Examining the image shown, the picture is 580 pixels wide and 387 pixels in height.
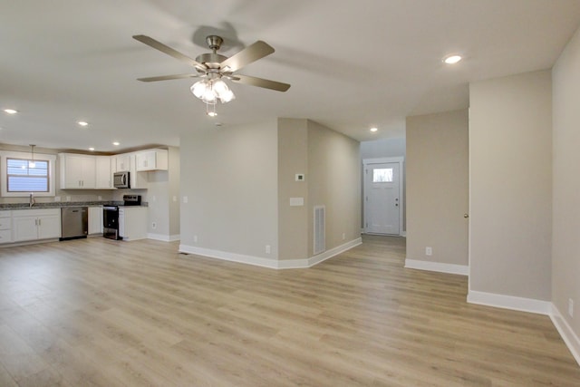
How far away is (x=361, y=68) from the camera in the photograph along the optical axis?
2719mm

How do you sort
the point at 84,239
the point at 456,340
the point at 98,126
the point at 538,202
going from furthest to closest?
the point at 84,239 → the point at 98,126 → the point at 538,202 → the point at 456,340

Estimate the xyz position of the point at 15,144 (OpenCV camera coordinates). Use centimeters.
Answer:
(-668, -119, 687)

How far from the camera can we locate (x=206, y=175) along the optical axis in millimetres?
5402

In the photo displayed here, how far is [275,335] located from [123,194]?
7799 millimetres

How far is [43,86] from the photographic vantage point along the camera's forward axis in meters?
3.12

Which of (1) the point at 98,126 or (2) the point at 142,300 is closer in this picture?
(2) the point at 142,300

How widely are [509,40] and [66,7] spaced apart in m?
3.19

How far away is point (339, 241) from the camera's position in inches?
222

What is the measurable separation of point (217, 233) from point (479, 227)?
409 centimetres

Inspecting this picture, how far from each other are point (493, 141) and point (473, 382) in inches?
90.5

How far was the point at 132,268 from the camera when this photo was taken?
180 inches

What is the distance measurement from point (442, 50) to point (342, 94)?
1270 mm

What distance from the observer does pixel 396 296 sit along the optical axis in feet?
10.8

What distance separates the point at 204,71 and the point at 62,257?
5269mm

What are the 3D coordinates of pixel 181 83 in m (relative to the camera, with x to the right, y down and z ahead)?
(-1.19, -1.21, 3.10)

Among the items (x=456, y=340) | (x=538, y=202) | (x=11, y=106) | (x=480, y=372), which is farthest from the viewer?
(x=11, y=106)

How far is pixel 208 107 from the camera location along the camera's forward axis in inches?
159

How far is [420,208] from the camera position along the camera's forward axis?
4.36 meters

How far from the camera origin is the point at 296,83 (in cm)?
309

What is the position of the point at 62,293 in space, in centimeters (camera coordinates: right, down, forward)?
(-278, 122, 346)

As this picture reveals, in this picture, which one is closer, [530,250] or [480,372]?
[480,372]

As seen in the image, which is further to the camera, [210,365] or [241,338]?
[241,338]
